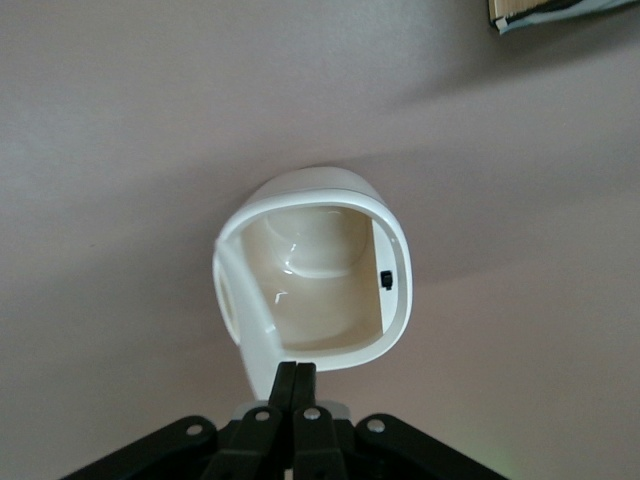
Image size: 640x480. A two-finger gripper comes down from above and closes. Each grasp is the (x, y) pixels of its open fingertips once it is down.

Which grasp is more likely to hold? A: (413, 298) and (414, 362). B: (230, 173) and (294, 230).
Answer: B

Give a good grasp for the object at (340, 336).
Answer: [[352, 253], [422, 255]]

